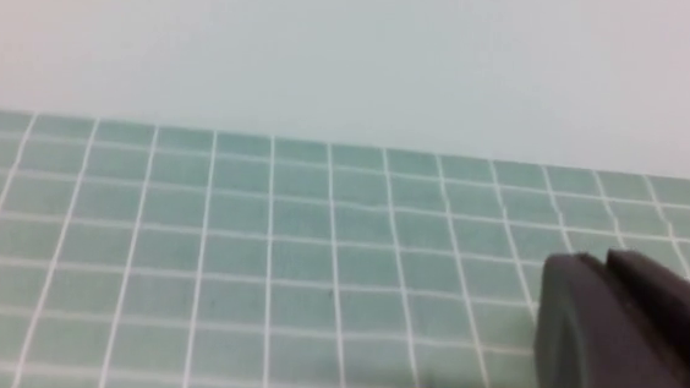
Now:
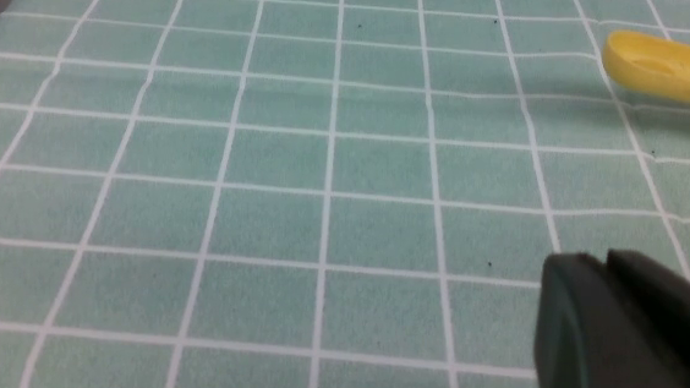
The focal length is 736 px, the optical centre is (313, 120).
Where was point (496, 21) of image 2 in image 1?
[331, 292]
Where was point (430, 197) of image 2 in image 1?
out of view
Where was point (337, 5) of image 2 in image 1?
[195, 277]
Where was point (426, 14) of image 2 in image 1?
[272, 285]
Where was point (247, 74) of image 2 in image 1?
[108, 372]
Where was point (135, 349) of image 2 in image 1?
out of view
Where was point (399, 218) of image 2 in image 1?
out of view
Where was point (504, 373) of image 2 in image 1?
out of view
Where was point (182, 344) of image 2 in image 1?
out of view
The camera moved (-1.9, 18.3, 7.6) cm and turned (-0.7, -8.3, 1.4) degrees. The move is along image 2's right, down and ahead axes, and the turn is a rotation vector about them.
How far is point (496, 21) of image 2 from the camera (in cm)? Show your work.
In image 1: (331, 292)
Lens distortion: small
With the camera's turn undone = (331, 292) rotated by (0.7, 8.3, -1.4) degrees = (443, 283)
Disparity in y = 283 − 21 = 262 px
Pixels from centre = 283 − 120 = 163 px
Depth = (focal length × move down − pixels from centre × move ahead) ÷ disparity = (736 × 18.3 − 163 × 7.6) ÷ 262 = (13468.8 − 1238.8) ÷ 262 = 12230 ÷ 262 = 46.7 cm
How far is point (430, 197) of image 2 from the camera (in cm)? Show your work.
In image 1: out of view, so can't triangulate
Estimated depth ≈ 34.5 cm
